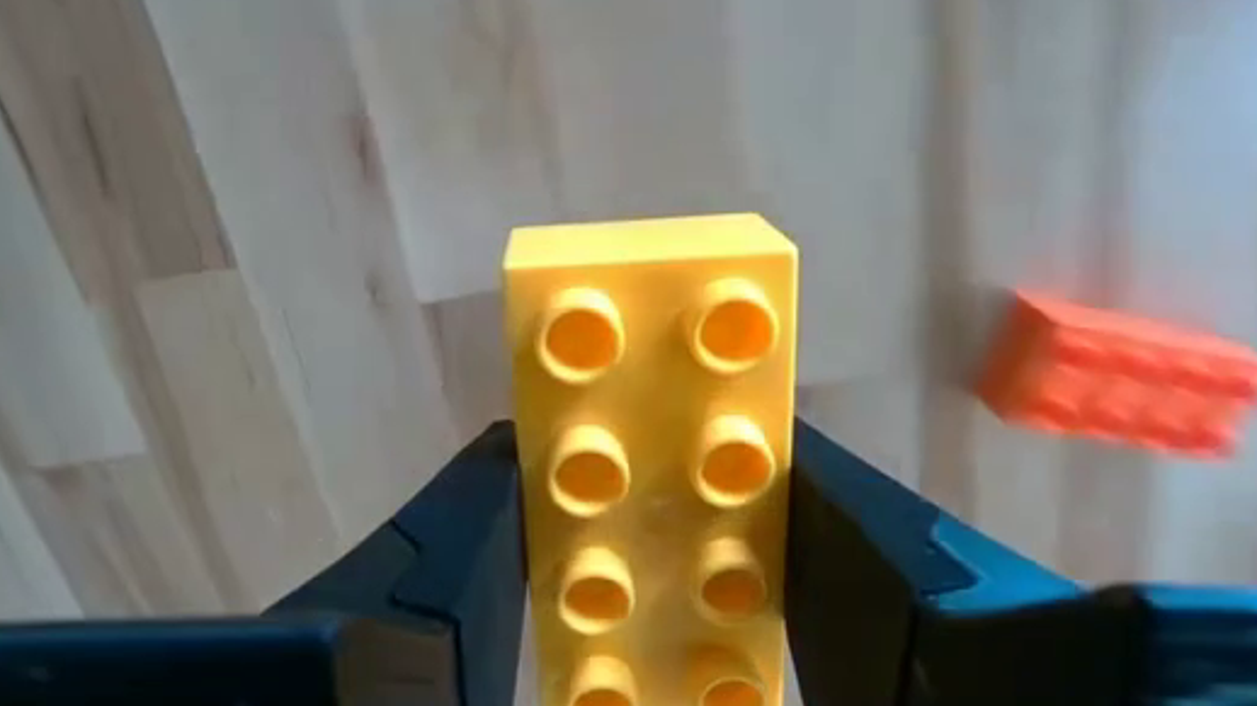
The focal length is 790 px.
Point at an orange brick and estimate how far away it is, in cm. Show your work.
Pixel: (1098, 374)
Edge pixels: (1113, 440), (1141, 317)
Size in the image = √((1141 − 1113)² + (440 − 317)²) = 126 px
Actual size ≈ 3.4 cm
Distance from the camera = focal length × actual size ÷ size in the image = 790 × 3.4 ÷ 126 = 21.3 cm
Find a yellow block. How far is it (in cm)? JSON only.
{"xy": [651, 302], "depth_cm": 8.5}
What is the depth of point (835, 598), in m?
0.075
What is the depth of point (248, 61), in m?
0.187
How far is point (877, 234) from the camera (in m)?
0.212
